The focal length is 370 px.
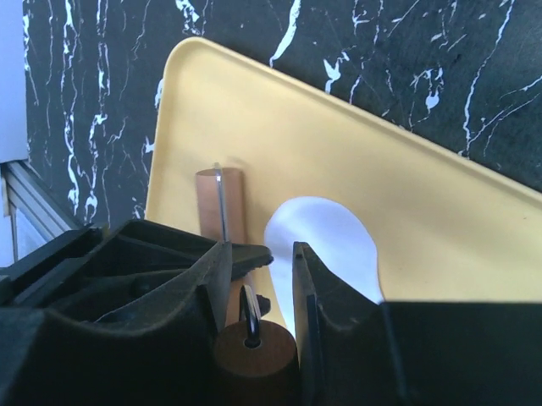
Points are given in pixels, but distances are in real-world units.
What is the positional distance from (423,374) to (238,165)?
0.237m

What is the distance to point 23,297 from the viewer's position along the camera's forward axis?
0.409ft

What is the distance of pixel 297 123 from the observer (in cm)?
22.3

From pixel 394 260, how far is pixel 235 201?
11.3 centimetres

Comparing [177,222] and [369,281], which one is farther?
[177,222]

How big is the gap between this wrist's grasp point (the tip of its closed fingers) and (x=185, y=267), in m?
0.055

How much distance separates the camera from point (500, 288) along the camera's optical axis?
173 millimetres

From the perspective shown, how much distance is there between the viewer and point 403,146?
187mm

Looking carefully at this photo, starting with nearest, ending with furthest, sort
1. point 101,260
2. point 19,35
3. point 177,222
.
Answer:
point 101,260 → point 177,222 → point 19,35

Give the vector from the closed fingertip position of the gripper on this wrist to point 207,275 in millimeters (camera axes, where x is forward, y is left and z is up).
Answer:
(-50, 13, 0)

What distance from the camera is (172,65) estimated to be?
26.8 centimetres

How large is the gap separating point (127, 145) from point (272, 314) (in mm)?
311

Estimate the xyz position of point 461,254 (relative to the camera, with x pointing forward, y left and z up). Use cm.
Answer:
(18.1, -9.6, -2.6)

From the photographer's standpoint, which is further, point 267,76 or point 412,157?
point 267,76

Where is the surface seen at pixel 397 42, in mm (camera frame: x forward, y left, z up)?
(179, -62, 79)

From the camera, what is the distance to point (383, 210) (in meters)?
0.201

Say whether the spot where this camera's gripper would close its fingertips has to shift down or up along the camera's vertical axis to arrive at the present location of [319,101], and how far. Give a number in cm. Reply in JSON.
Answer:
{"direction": "up", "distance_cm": 7.7}

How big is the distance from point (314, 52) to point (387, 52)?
0.141 feet

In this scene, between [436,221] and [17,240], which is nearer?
[436,221]

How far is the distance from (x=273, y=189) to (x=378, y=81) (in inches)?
3.71

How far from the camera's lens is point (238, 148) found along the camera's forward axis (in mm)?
257

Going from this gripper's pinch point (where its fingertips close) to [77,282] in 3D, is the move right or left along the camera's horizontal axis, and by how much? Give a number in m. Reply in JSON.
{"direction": "left", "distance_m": 0.069}

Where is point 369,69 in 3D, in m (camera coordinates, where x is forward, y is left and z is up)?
(0.191, -0.052, 0.070)

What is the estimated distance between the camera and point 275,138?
0.235m

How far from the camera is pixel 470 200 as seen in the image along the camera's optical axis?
0.567 ft

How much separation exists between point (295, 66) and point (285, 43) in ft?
0.049

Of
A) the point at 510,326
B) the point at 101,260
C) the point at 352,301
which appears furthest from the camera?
the point at 101,260
